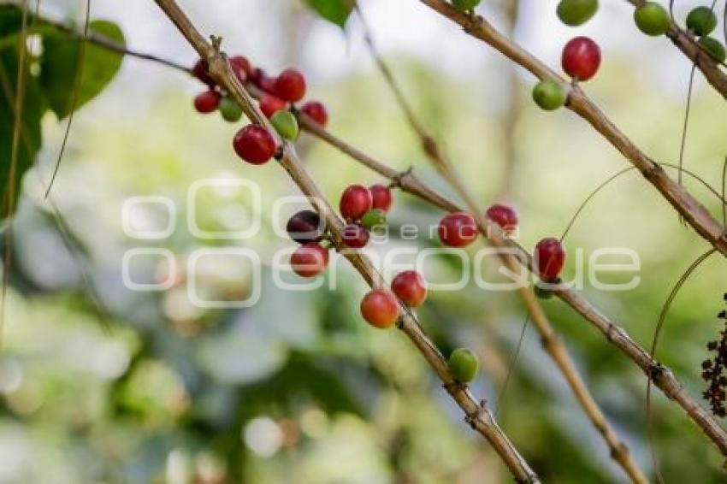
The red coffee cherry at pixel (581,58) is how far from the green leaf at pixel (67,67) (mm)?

about 246 mm

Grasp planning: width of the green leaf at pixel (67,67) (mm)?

about 33 mm

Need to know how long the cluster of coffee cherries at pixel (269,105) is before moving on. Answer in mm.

about 50 mm

